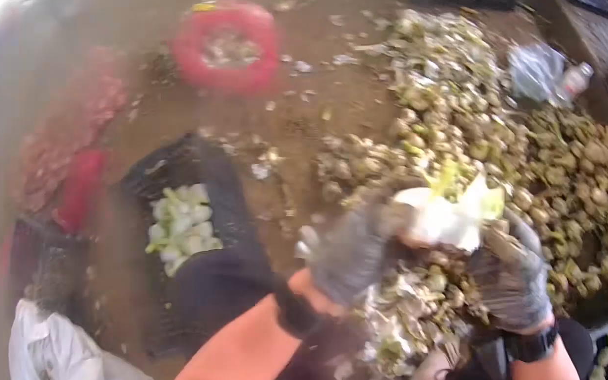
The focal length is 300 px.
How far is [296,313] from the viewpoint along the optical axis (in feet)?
0.90

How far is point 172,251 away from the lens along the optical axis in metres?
0.65

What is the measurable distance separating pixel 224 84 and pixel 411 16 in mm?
621

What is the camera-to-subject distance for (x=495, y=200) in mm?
229

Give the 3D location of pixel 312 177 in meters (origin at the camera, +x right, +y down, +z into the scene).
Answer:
(0.022, -0.030, 0.751)

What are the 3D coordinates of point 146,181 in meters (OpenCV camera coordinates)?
(-0.384, -0.029, 0.669)

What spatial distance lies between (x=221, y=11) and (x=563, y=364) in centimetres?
121.3

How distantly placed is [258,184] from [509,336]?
0.66 metres

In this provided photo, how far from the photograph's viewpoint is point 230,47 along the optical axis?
874mm

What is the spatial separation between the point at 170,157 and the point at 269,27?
0.52m

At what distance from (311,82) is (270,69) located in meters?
0.14

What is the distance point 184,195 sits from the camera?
0.73m

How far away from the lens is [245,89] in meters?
0.87

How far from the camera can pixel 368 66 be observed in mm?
829

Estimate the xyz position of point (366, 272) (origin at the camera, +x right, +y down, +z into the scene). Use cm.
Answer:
(5.4, 7.2, 25.5)

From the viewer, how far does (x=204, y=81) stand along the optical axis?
0.89 metres

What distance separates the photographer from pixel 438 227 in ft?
0.78
